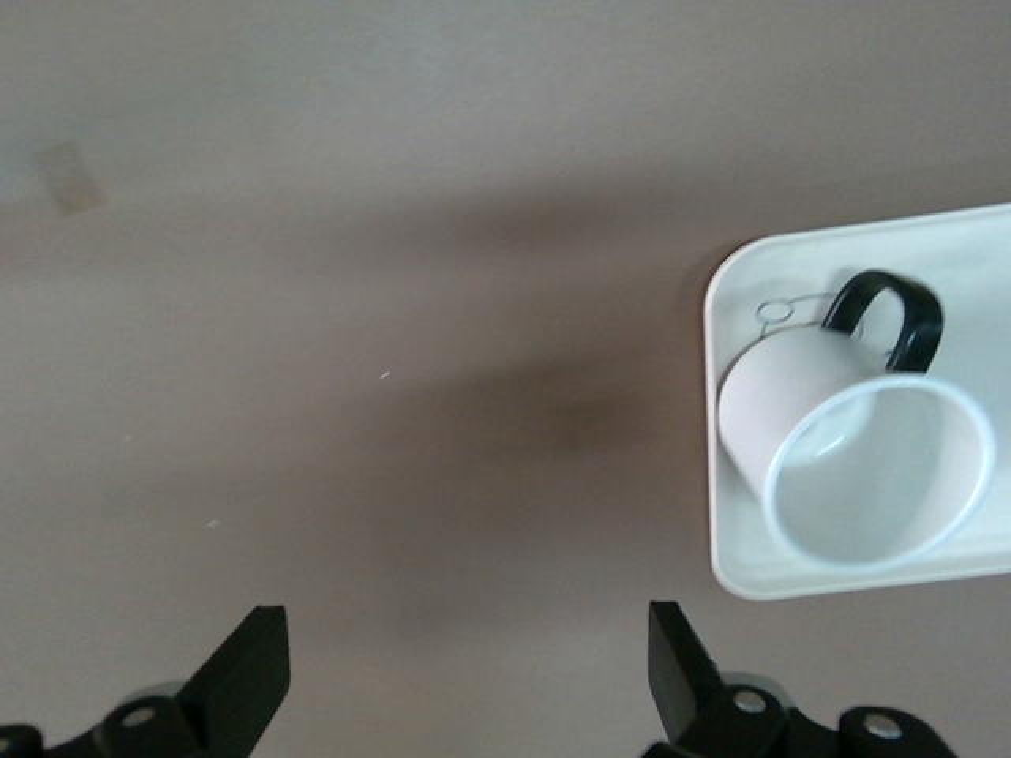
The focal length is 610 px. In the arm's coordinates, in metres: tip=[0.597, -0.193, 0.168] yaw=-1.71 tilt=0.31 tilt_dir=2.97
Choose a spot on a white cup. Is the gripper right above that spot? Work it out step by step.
White cup: pixel (864, 457)
Where the gripper would land: (493, 370)
Gap right in the picture ≈ 0.211 m
Gap up in the picture ≈ -0.057 m
Picture right, in the arm's axes = (cos(yaw), sin(yaw)) = (cos(-1.71), sin(-1.71)) = (-0.139, -0.990)
Picture up, in the arm's axes = (-sin(yaw), cos(yaw)) = (0.990, -0.139)
Move = gap right * picture right + gap up * picture up = 0.211 * (-0.139, -0.990) + (-0.057) * (0.990, -0.139) = (-0.086, -0.201) m
Target = tip + move = (0.597, -0.193) + (-0.086, -0.201) = (0.511, -0.394) m
Distance to move = sqrt((-0.086)^2 + (-0.201)^2) = 0.219 m
Lined up (within 0.02 m)? 0.219 >= 0.02, so no
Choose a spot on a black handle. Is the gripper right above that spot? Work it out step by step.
Black handle: pixel (918, 343)
Where the gripper would land: (493, 370)
Gap right in the picture ≈ 0.186 m
Gap up in the picture ≈ 0.031 m
Picture right, in the arm's axes = (cos(yaw), sin(yaw)) = (cos(-1.71), sin(-1.71)) = (-0.139, -0.990)
Picture up, in the arm's axes = (-sin(yaw), cos(yaw)) = (0.990, -0.139)
Move = gap right * picture right + gap up * picture up = 0.186 * (-0.139, -0.990) + 0.031 * (0.990, -0.139) = (0.005, -0.188) m
Target = tip + move = (0.597, -0.193) + (0.005, -0.188) = (0.602, -0.381) m
Distance to move = sqrt(0.005^2 + (-0.188)^2) = 0.188 m
Lined up (within 0.02 m)? 0.188 >= 0.02, so no
